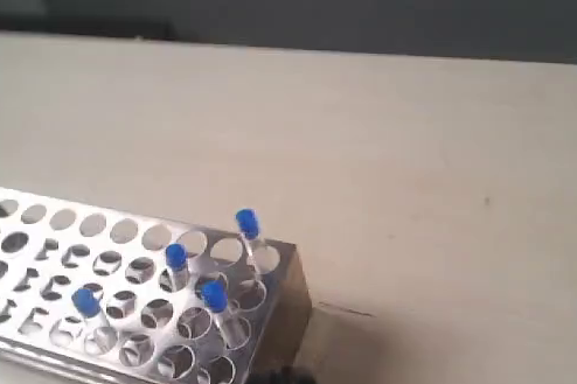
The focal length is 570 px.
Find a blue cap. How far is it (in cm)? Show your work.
Location: (245, 218)
Edge pixels: (243, 209), (253, 239)
Size in the image = √((253 - 243)² + (239 - 209)²) = 32 px
Real size ≈ 1.9 cm
Distance = focal length · real size / size in the image = 570 · 1.9 / 32 = 33.8 cm
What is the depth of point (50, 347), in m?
0.359
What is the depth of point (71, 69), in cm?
71.7
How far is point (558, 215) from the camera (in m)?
0.453
